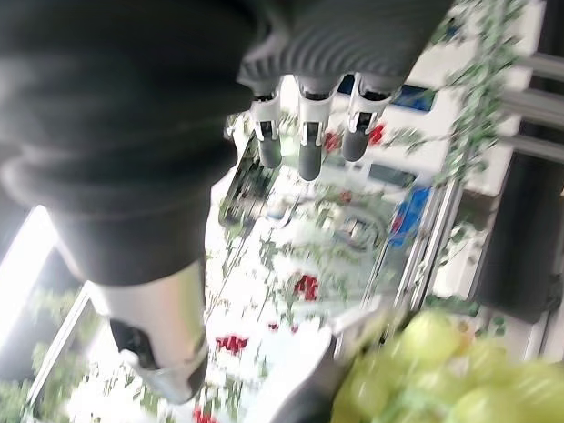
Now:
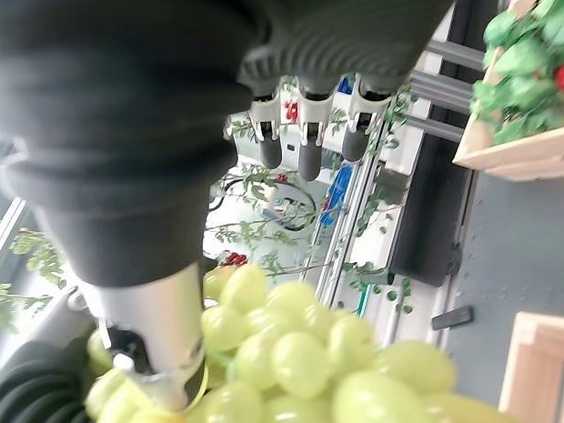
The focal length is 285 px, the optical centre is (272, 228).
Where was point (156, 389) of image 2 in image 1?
on the gripper
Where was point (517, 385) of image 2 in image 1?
out of view
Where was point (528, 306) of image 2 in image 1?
out of view
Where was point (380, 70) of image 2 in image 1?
on the gripper
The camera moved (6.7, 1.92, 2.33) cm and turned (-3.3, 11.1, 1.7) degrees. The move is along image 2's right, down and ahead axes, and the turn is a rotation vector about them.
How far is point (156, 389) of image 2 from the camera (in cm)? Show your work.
Same point in image 1: it moves with the camera, so can't triangulate
Depth by eye ≈ 7.7 cm
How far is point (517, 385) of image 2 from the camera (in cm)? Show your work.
Same point in image 1: out of view, so can't triangulate
Depth by eye ≈ 32.3 cm
